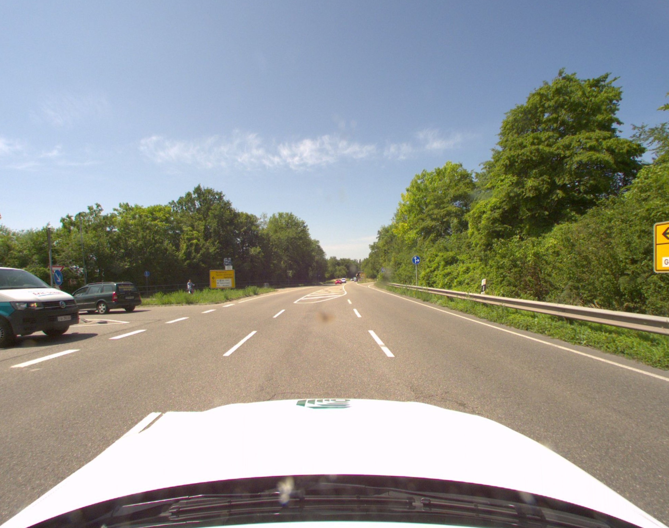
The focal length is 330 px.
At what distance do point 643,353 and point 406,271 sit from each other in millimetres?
26898

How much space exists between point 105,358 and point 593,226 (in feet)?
46.0

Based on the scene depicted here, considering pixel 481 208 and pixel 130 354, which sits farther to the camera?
pixel 481 208

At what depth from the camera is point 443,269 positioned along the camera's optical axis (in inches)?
920

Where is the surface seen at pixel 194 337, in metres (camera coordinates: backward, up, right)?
(-8.22, -1.85, -3.59)

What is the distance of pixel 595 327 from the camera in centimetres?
737

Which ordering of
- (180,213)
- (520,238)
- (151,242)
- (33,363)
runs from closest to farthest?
(33,363)
(520,238)
(151,242)
(180,213)

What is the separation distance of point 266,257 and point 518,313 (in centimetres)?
5585

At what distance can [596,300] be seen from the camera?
9720mm

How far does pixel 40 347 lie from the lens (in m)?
7.03

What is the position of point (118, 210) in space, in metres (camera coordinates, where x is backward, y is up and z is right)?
(-40.04, 6.59, -26.94)

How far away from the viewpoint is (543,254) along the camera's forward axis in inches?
537

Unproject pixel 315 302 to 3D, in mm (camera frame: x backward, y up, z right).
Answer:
(-19216, -2221, -1170)

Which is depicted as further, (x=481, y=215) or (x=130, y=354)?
(x=481, y=215)

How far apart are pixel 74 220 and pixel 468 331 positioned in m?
46.3

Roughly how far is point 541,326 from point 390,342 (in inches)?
158

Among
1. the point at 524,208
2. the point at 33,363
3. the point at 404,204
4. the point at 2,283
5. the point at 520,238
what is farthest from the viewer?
the point at 404,204

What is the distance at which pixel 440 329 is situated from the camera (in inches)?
358

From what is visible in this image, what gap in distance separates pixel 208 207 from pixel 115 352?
44.6 meters

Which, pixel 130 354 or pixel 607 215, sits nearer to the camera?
pixel 130 354

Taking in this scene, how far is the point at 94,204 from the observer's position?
36619 millimetres

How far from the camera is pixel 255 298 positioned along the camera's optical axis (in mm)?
22822

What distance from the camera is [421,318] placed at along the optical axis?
1132 centimetres
